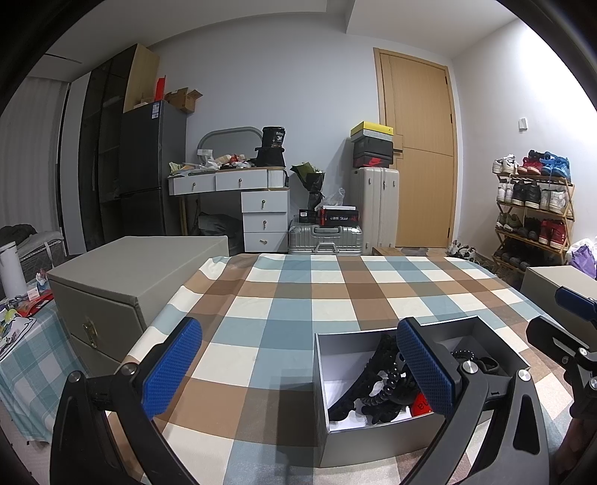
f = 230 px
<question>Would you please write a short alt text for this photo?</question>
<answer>A wide-angle view of a room with a checked tablecloth, an open box of dark items and gripper fingers in the foreground.</answer>
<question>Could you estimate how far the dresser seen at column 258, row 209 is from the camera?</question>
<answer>162.4 cm.</answer>
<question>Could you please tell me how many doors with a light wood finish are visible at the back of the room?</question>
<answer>One</answer>
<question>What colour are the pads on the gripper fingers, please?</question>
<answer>Blue</answer>
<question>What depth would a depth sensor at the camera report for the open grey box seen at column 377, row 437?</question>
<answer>9.8 cm.</answer>
